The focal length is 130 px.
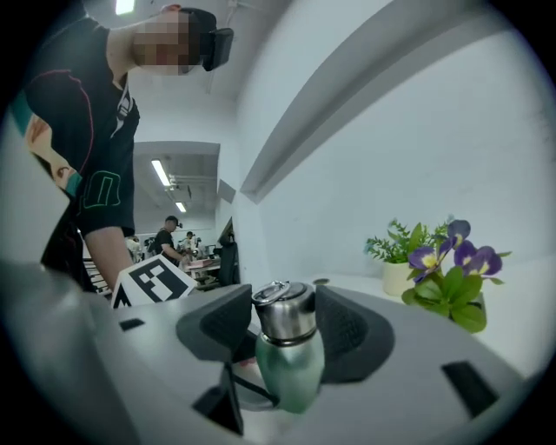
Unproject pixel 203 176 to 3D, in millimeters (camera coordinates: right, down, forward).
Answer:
(-2178, -1299, 3255)

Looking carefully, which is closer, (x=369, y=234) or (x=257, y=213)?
(x=369, y=234)

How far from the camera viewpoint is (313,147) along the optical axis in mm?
582

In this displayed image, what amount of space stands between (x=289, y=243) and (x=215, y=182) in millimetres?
3717

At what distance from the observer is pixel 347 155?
0.44 meters

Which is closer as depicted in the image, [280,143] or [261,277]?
[280,143]

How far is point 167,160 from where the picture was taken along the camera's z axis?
7.532 ft

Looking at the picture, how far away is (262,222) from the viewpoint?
3.953 feet

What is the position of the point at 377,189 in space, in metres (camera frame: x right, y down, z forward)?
(0.307, -0.107, 0.360)

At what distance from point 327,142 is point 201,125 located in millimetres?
1690

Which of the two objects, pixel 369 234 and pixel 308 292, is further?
pixel 369 234

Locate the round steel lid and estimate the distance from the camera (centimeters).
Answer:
(284,312), 8.9 centimeters

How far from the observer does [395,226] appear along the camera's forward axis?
273 mm

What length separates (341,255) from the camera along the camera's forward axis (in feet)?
1.65

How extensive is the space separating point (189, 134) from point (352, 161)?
5.817ft

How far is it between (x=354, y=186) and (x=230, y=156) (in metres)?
1.39

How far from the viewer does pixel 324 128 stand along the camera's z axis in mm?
504

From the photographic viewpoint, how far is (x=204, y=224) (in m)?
4.49
